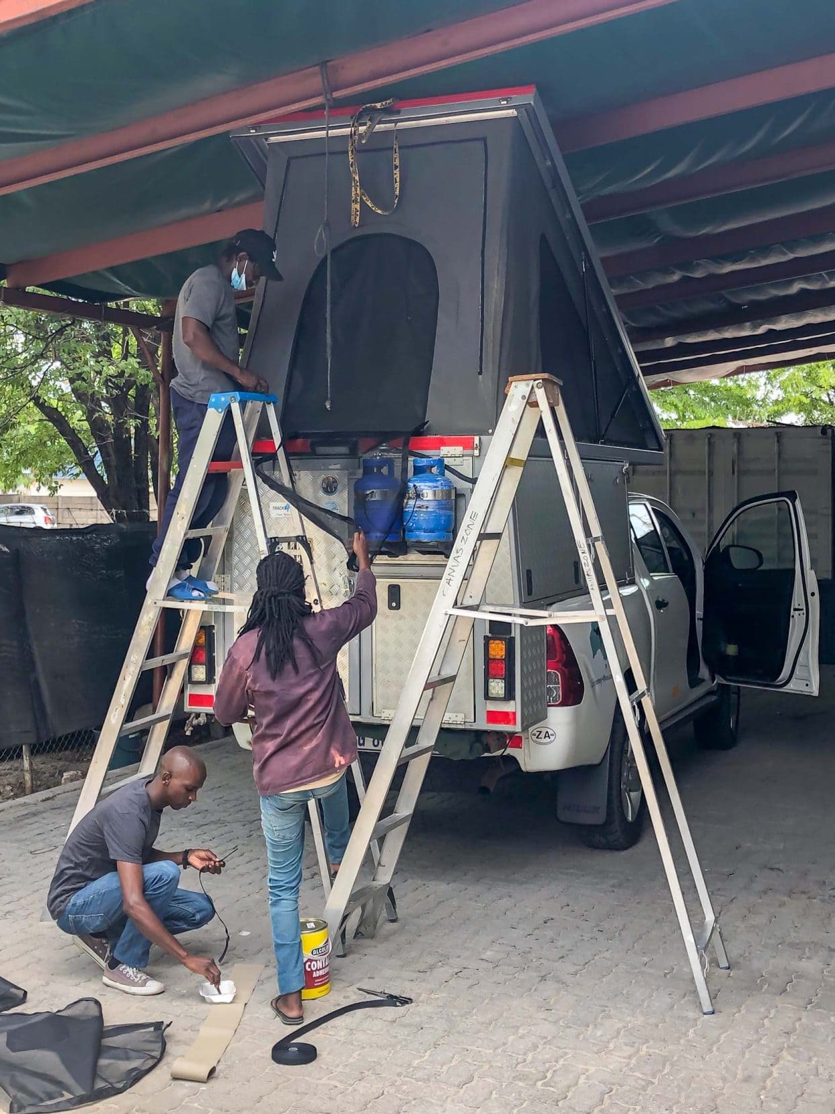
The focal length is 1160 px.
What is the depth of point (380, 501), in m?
5.230
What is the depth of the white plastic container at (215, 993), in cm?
453.1
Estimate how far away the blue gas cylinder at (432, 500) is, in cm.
517.6
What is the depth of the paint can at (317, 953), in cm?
452.0
